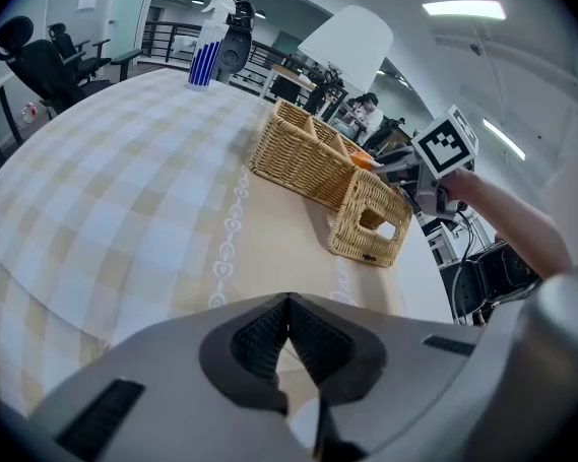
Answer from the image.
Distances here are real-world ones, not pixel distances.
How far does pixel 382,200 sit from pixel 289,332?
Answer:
~22.6 cm
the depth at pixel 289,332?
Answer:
~10.5 cm
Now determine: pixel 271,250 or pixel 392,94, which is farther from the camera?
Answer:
pixel 392,94
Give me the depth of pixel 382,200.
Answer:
~22.1 cm
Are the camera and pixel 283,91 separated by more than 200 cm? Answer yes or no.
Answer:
yes
